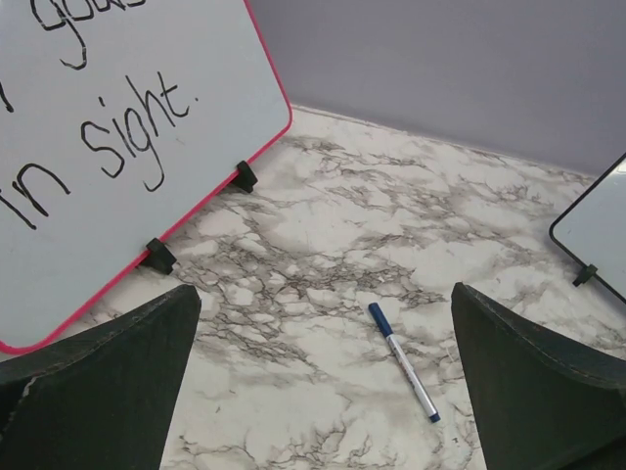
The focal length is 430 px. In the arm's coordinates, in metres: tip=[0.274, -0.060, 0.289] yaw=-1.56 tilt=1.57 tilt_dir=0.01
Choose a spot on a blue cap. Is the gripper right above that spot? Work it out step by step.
Blue cap: at (376, 312)
Going straight down, the gripper lands at: (222, 466)
Gap right in the image ~ 0.144 m
Gap up in the image ~ 0.165 m
Image right, in the arm's axes = (cos(yaw), sin(yaw)) = (cos(-1.56), sin(-1.56)) = (0.011, -1.000)
Image up, in the arm's axes = (-sin(yaw), cos(yaw)) = (1.000, 0.011)
Move = gap right * image right + gap up * image up = 0.144 * (0.011, -1.000) + 0.165 * (1.000, 0.011) = (0.167, -0.142) m
New position = tip + move = (0.274, -0.060) + (0.167, -0.142) = (0.441, -0.202) m
Distance to move = sqrt(0.167**2 + (-0.142)**2) = 0.219 m
Lined up (within 0.02 m)? 0.219 >= 0.02, so no
